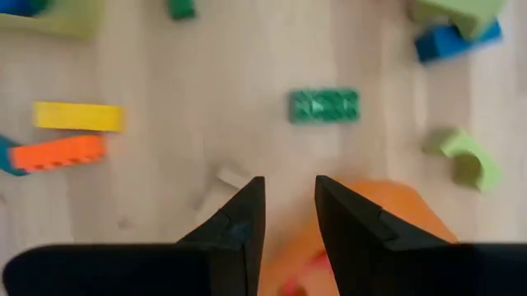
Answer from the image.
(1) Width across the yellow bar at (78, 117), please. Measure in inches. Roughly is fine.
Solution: 1 in.
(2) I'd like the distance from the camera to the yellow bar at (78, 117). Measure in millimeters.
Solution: 250 mm.
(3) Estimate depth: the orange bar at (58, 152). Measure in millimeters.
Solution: 238 mm.
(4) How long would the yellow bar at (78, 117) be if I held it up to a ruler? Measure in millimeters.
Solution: 79 mm.
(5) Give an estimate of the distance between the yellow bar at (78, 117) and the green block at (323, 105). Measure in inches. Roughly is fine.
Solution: 9 in.
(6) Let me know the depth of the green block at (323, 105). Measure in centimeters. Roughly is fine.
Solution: 25 cm.
